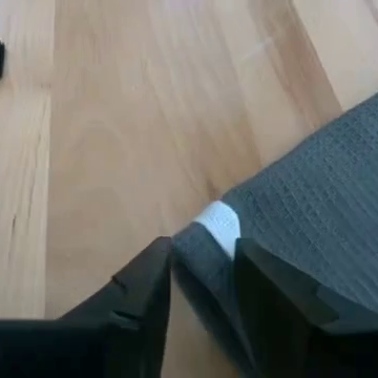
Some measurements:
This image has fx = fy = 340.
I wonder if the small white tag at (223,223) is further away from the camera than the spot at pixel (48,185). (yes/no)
no

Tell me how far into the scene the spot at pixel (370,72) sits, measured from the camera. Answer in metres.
Somewhere near 0.180m.

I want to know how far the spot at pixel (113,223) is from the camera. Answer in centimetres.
The depth is 13.8cm.

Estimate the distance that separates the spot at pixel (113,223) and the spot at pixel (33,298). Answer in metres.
Best guess: 0.041m.

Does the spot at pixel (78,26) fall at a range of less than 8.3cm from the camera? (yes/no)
no

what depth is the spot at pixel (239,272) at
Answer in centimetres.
Roughly 9.8cm.

